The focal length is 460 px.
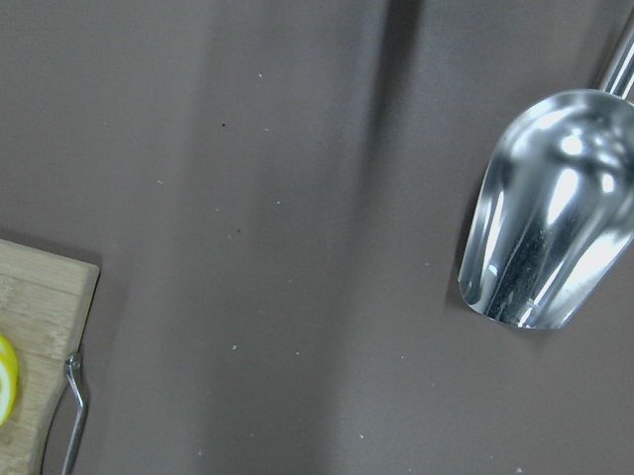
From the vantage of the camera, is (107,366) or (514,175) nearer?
(514,175)

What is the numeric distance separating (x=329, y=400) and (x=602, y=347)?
18.3cm

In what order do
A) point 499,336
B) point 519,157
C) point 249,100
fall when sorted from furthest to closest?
point 249,100 → point 499,336 → point 519,157

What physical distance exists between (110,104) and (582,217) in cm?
32.8

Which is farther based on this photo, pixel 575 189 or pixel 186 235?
pixel 186 235

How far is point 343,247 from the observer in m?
0.314

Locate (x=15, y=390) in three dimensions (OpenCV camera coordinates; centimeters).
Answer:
(-19.5, 9.9, 29.3)

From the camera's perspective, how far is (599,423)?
0.296m

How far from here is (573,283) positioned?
0.921 ft

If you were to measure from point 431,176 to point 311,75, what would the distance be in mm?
110

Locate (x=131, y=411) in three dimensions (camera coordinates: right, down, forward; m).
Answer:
(-0.129, 0.121, 0.315)

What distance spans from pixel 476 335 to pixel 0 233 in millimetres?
343

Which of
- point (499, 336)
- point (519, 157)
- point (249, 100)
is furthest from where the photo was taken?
point (249, 100)

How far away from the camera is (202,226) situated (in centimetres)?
32.1

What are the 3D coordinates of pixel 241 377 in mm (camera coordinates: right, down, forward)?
(-53, 97, 312)

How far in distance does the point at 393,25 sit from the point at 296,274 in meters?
0.189

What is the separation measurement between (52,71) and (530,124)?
333 mm

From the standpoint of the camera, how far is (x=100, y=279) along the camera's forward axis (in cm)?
32.3

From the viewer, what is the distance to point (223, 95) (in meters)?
0.327

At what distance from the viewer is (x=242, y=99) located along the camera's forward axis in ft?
1.069

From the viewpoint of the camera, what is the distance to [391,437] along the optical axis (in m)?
0.303

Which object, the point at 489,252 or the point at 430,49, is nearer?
the point at 489,252

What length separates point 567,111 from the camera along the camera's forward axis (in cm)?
27.2
